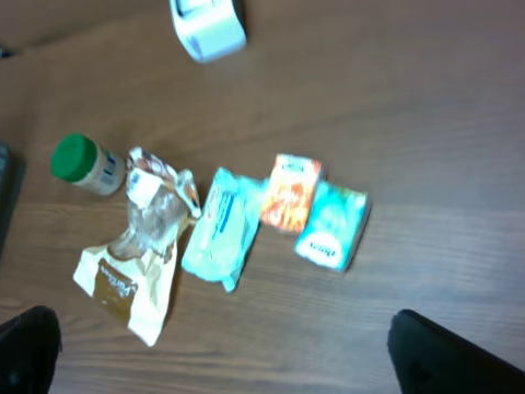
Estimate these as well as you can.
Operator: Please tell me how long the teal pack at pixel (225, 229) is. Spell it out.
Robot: One hundred twenty-six millimetres.
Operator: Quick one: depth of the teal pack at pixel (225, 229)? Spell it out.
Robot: Three hundred ninety-eight millimetres.
